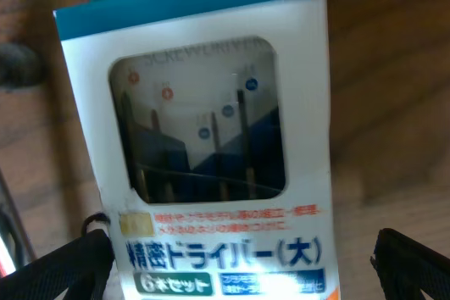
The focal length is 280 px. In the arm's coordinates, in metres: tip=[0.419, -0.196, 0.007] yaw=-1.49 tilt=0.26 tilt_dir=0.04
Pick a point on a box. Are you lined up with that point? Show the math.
Box: pixel (198, 73)
Where the gripper would land: (240, 252)
Offset right in the picture ~ -0.012 m
Offset up in the picture ~ 0.059 m
Picture right, in the arm's axes = (cos(yaw), sin(yaw)) = (cos(-1.49), sin(-1.49)) = (0.081, -0.997)
Picture up, in the arm's axes = (-sin(yaw), cos(yaw)) = (0.997, 0.081)
Move = offset right * picture right + offset up * picture up = -0.012 * (0.081, -0.997) + 0.059 * (0.997, 0.081) = (0.058, 0.017) m
Target = tip + move = (0.419, -0.196) + (0.058, 0.017) = (0.477, -0.179) m
Length of the move = sqrt(0.058**2 + 0.017**2) = 0.060 m
Lined up (within 0.02 m)? 0.060 >= 0.02, so no
